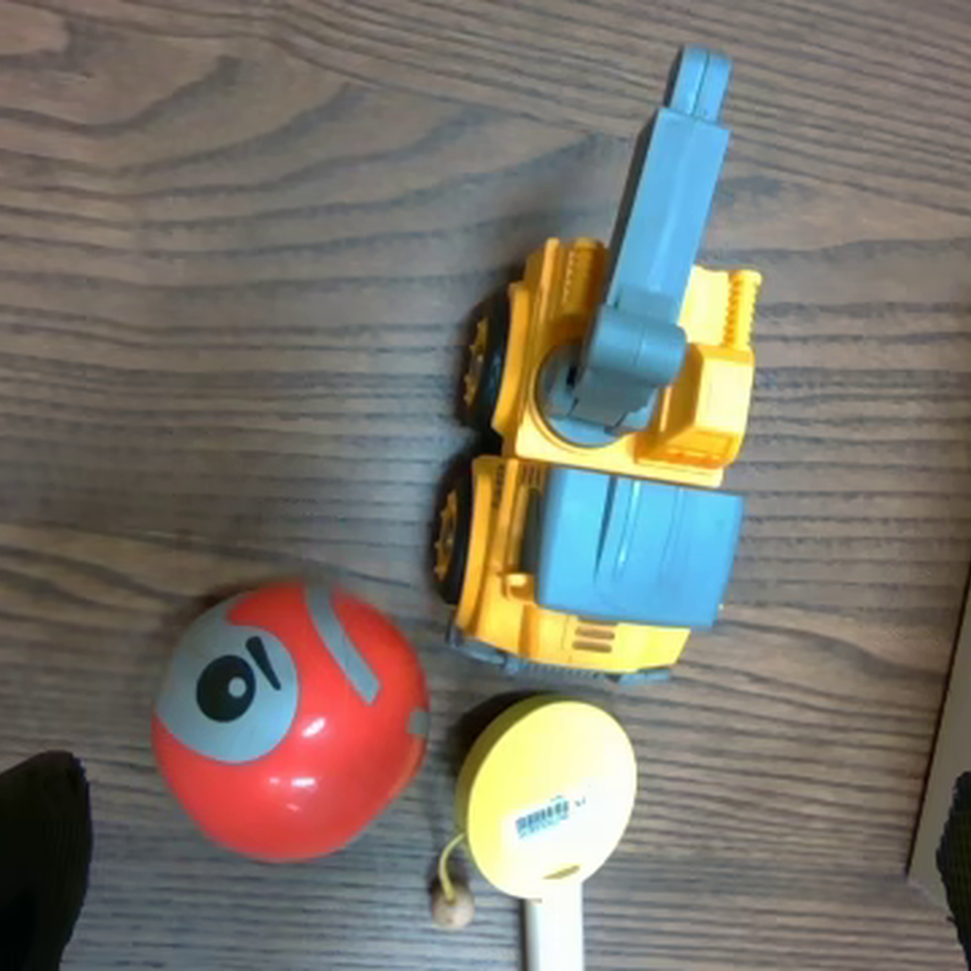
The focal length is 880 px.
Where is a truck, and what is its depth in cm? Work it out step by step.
Location: (586, 516)
Opposite edges: (562, 673), (656, 112)
Size in the image = √((656 − 562)² + (673 − 112)²) = 569 px
Actual size ≈ 11.4 cm
Distance from the camera = focal length × actual size ÷ size in the image = 880 × 11.4 ÷ 569 = 17.6 cm
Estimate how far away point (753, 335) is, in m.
0.24
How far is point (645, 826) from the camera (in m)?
0.24
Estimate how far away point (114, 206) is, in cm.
21.2
